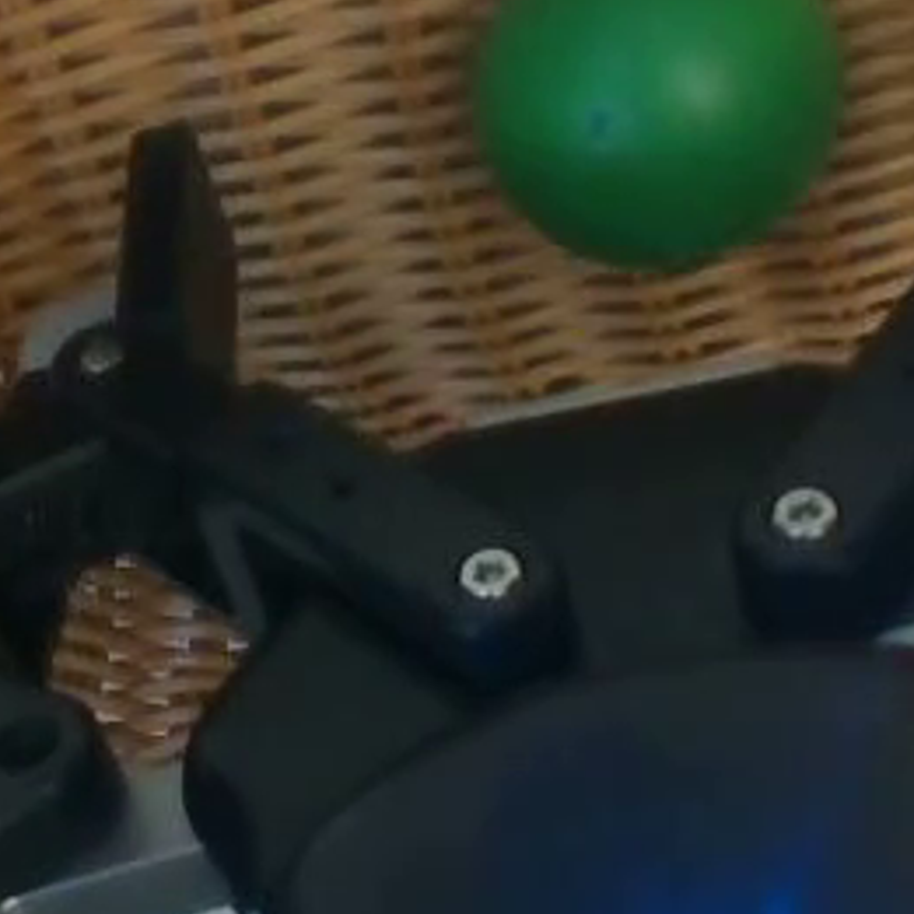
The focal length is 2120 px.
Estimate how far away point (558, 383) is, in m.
0.322
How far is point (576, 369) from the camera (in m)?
0.320
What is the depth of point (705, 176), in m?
0.256
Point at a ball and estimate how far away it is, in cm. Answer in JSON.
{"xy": [660, 68], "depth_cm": 25.1}
